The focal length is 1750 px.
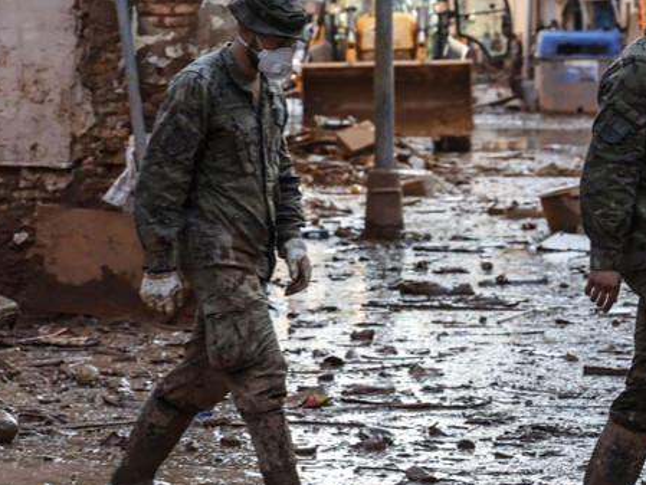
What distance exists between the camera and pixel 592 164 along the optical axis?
544cm

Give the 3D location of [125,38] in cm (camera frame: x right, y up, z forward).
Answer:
(-108, 112, 954)

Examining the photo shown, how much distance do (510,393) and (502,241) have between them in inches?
259

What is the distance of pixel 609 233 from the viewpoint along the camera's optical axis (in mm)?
5370

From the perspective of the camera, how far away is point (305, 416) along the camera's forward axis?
738cm

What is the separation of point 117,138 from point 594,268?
4.82 metres

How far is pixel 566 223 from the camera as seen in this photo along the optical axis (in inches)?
560

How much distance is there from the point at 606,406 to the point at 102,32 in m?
3.73

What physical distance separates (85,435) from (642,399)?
242 centimetres

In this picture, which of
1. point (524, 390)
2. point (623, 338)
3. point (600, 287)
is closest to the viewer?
point (600, 287)

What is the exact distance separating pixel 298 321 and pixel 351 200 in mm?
7756

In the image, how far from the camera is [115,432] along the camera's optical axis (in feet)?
22.8

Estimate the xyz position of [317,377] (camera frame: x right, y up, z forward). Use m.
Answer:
(-0.03, -0.64, 8.33)

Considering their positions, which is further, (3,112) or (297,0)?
(3,112)

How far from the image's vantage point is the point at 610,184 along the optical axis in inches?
212

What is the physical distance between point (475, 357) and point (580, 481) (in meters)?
2.72

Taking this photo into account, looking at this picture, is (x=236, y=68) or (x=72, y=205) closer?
(x=236, y=68)

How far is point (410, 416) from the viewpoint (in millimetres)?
7417

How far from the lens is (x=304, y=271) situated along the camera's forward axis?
5767mm

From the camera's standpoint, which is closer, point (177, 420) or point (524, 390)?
point (177, 420)

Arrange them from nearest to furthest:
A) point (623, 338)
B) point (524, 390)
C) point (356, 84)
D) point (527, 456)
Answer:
point (527, 456)
point (524, 390)
point (623, 338)
point (356, 84)

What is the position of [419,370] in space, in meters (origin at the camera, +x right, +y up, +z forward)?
(0.46, -0.62, 8.52)

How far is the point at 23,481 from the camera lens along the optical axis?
6.12 metres
